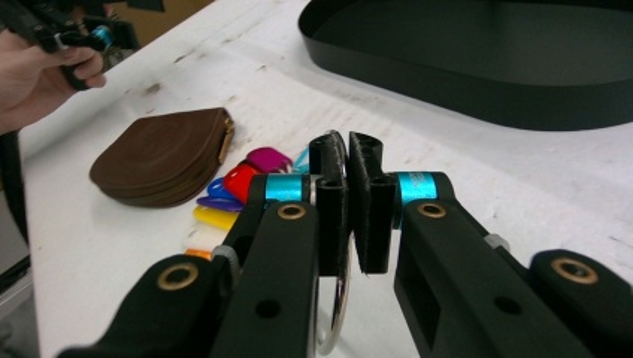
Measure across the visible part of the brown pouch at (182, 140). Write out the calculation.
Actual size ≈ 10.0 cm
Edge pixels: (121, 202), (216, 107)
Size in the image = √((216 - 121)² + (202 - 107)²) = 134 px
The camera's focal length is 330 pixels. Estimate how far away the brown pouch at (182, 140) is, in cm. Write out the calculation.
Distance = focal length · actual size / size in the image = 330 · 10.0 / 134 = 24.6 cm
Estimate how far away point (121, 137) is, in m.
0.273
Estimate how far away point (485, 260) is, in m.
0.059
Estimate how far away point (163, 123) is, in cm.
26.8
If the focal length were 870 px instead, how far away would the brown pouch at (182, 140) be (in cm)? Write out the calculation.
Distance = focal length · actual size / size in the image = 870 · 10.0 / 134 = 64.9 cm
